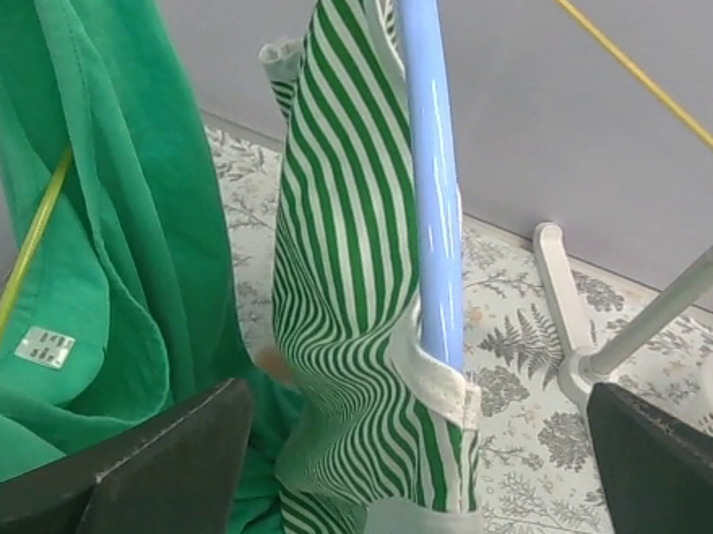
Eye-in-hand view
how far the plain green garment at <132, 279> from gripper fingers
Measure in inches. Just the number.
8.0
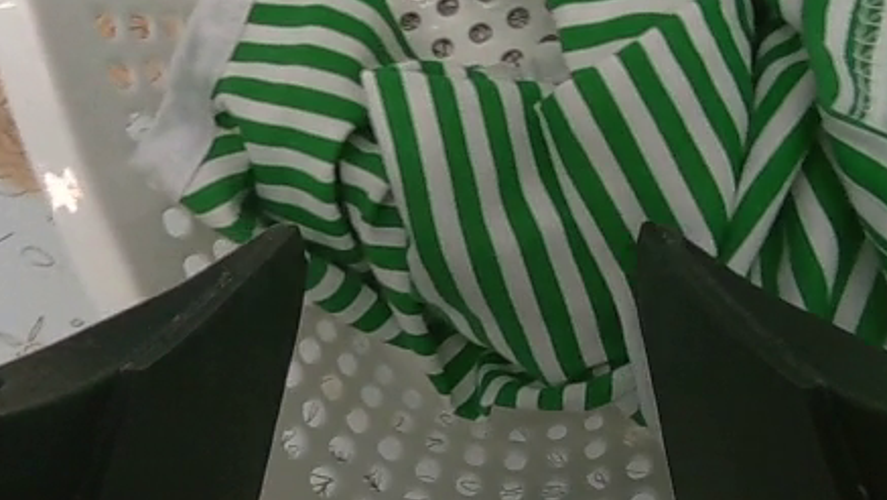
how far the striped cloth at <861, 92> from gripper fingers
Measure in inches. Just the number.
3.3
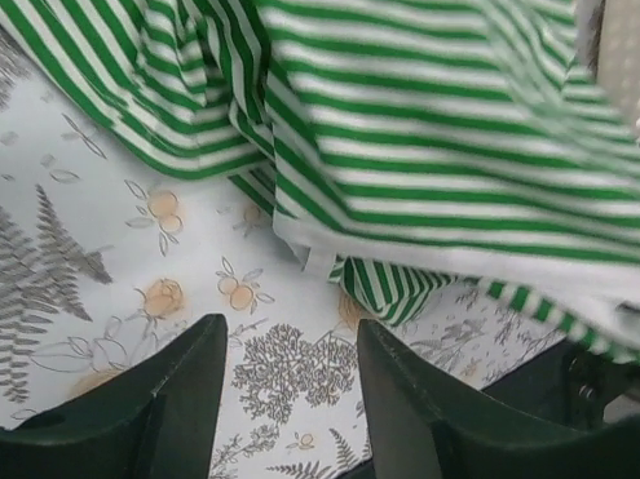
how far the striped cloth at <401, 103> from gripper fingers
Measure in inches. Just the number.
3.3
